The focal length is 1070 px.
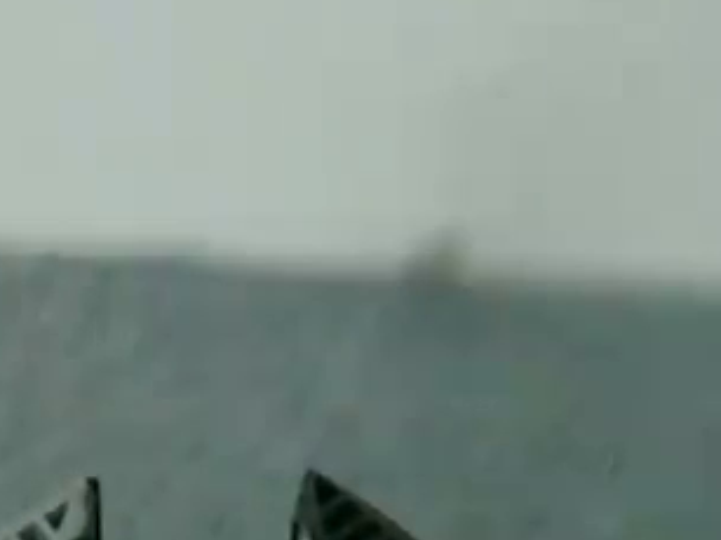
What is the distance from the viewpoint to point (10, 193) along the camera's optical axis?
0.466 metres

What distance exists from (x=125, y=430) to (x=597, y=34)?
22.7cm

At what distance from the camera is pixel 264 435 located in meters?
0.366

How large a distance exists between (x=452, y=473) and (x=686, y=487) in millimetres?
84

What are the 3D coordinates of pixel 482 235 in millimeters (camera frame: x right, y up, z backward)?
(52, 15, -483)

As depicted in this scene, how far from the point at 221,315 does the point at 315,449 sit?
64mm

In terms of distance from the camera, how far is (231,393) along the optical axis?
14.74 inches

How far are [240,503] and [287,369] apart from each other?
0.197 ft

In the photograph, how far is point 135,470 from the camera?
347mm

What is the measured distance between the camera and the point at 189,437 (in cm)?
35.9

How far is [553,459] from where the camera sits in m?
0.395

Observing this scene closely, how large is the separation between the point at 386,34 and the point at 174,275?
123 mm

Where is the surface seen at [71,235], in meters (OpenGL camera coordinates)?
(-0.130, 0.016, -0.471)

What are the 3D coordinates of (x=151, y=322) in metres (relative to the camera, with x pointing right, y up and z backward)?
(-0.077, -0.019, -0.389)

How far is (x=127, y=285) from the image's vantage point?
39.8cm

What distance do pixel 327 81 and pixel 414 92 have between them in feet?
0.114

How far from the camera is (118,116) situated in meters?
0.442

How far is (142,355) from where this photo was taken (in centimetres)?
37.9
